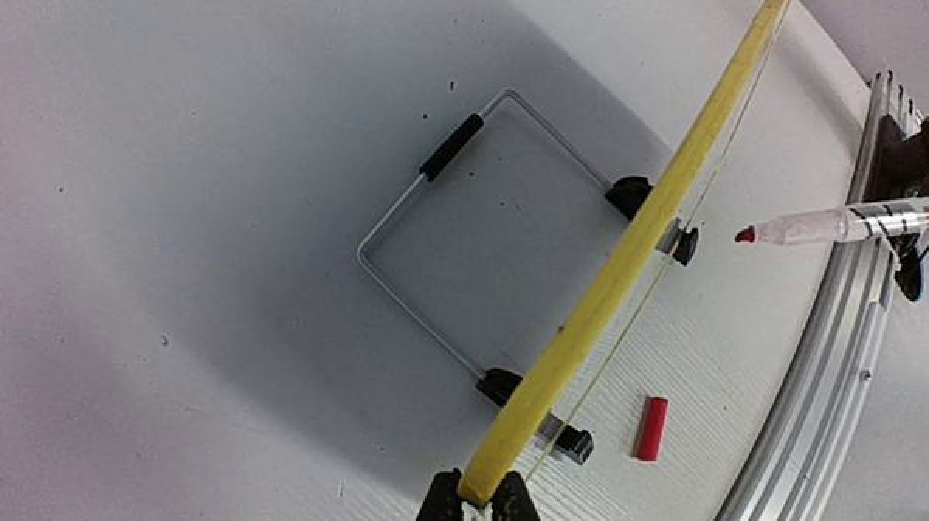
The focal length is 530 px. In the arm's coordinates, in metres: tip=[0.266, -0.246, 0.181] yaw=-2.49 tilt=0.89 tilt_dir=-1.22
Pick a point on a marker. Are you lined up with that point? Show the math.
Marker: pixel (901, 216)
Spot straight below the gripper: (363, 446)
Error right in the picture: about 0.110 m
Error up in the picture: about 0.058 m
Picture right, in the arm's axes = (cos(yaw), sin(yaw)) = (cos(-2.49), sin(-2.49)) = (-0.795, -0.606)
Picture up, in the arm's axes = (-sin(yaw), cos(yaw)) = (0.606, -0.795)
Move = error right * picture right + error up * picture up = 0.110 * (-0.795, -0.606) + 0.058 * (0.606, -0.795) = (-0.052, -0.113) m
Goal = tip + move = (0.266, -0.246) + (-0.052, -0.113) = (0.214, -0.359) m
Length of the move = sqrt((-0.052)^2 + (-0.113)^2) = 0.124 m
Lined up (within 0.02 m)? 0.124 >= 0.02, so no
